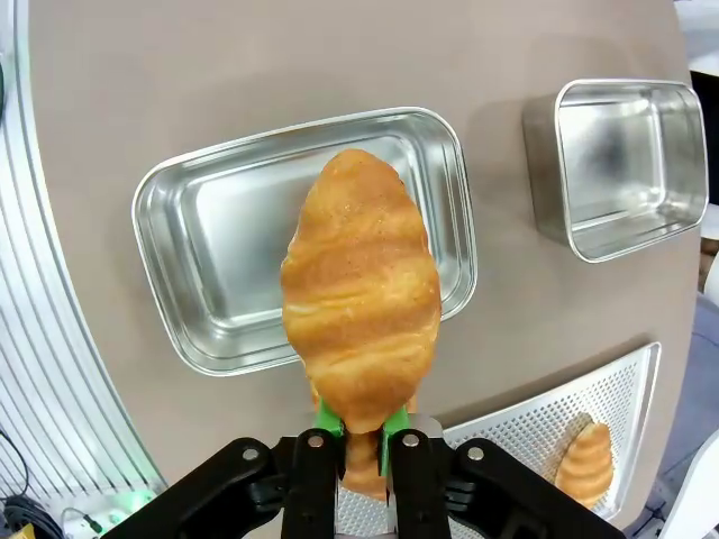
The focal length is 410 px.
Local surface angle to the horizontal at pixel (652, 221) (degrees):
83°
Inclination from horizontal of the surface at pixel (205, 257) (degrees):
9°
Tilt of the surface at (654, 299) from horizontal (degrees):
0°
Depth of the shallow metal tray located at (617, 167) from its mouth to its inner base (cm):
5.4 cm
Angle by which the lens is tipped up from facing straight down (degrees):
18°
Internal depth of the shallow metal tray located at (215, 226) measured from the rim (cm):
5.5 cm
